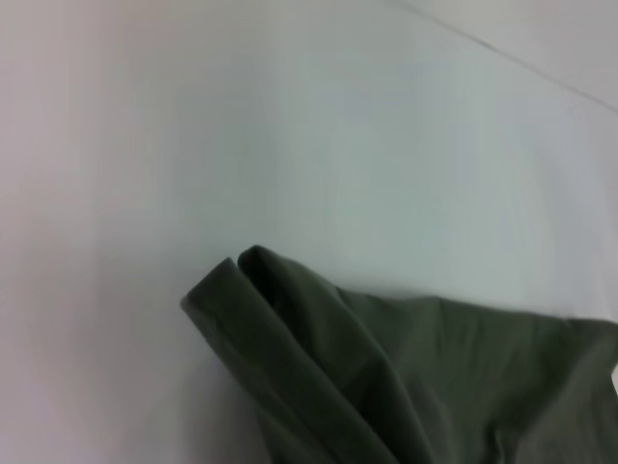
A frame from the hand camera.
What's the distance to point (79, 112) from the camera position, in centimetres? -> 29.8 centimeters
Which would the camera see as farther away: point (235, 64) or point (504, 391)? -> Point (504, 391)
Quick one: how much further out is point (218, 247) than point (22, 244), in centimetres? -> 6.4 centimeters
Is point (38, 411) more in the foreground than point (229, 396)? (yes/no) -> Yes
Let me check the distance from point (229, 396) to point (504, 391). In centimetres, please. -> 24.5 centimeters
